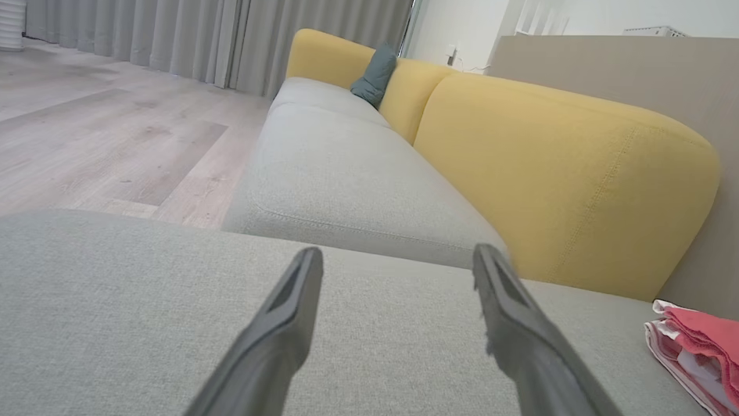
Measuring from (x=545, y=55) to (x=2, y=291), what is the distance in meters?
1.62

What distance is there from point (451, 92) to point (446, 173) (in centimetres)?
34.3

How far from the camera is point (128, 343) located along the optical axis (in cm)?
27.1

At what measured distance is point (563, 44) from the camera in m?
1.34

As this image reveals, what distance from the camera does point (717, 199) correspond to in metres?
0.73

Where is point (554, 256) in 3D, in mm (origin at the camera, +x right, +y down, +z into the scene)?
(367, 96, 734)

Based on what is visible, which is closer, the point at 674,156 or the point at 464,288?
the point at 464,288

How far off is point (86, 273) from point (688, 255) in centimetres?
101.4

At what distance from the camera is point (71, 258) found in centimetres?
35.1

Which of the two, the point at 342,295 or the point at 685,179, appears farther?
the point at 685,179

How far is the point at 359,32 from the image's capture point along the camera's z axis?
3.55 meters

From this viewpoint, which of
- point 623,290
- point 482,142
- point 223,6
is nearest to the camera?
point 623,290

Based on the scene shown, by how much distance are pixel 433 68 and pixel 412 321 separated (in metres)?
1.67

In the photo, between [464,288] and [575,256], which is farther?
[575,256]

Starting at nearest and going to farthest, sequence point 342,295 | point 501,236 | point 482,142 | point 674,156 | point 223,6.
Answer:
1. point 342,295
2. point 674,156
3. point 501,236
4. point 482,142
5. point 223,6

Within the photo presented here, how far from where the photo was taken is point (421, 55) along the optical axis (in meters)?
2.98

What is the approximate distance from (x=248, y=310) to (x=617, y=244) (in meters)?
0.69

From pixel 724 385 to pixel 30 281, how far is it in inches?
24.36

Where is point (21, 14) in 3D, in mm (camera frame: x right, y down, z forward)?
(-2259, -1259, 2553)

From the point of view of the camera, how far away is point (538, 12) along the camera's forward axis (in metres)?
1.75

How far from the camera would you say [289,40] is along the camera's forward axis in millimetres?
3486

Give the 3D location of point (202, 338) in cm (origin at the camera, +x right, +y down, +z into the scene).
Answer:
(-12.5, 9.9, 29.1)

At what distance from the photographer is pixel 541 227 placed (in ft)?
2.52
